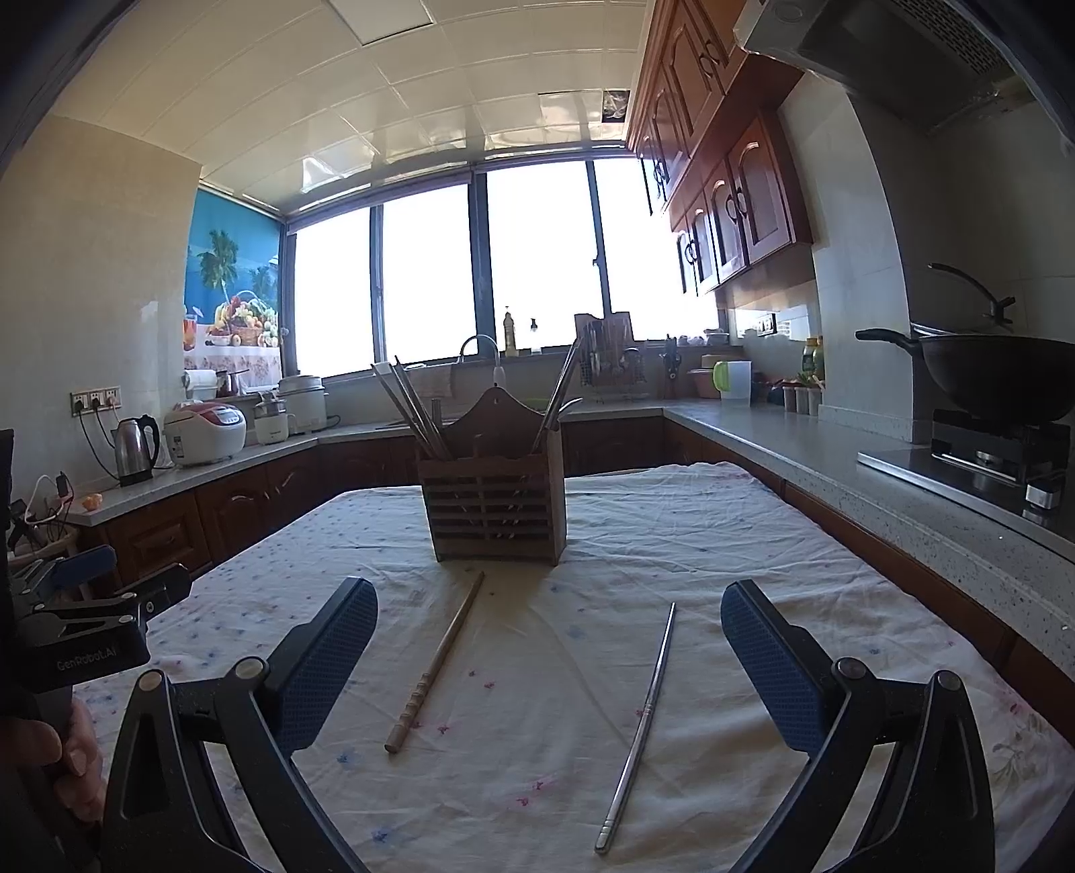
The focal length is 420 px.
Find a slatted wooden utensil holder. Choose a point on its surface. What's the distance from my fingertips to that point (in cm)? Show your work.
Where the fingertips would meet: at (549, 575), depth ≈ 12.9 cm
Slatted wooden utensil holder: at (494, 501), depth ≈ 42.4 cm
Ahead = object depth − fingertip depth = 42.4 − 12.9 = 29.5 cm
Right of the fingertips ≈ -5.4 cm
Down from the fingertips ≈ 0.6 cm
Straight-line distance = √(ahead² + right² + down²) = √(29.5² + (-5.4)² + 0.6²) = 30.0 cm
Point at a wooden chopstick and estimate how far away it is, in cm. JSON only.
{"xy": [394, 744], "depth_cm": 18.2}
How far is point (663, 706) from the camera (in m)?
0.208
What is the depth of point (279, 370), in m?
2.195
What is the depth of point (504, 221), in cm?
208.2
